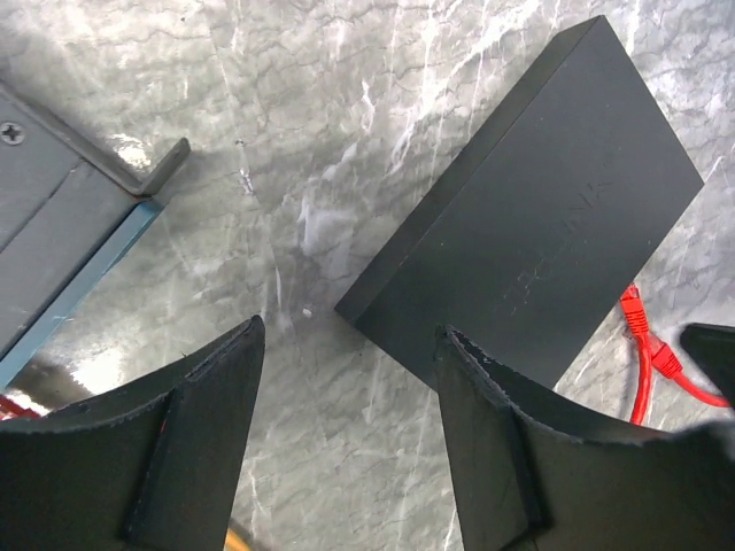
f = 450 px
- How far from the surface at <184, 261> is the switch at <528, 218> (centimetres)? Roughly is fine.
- approx. 13 centimetres
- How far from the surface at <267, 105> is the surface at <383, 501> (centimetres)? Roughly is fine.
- approx. 18 centimetres
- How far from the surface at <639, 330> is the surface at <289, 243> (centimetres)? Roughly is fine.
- approx. 19 centimetres
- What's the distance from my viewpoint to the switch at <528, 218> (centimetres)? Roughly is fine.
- approx. 18 centimetres
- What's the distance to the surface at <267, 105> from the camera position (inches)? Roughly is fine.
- approx. 6 inches
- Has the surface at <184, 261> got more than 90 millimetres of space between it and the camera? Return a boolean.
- true
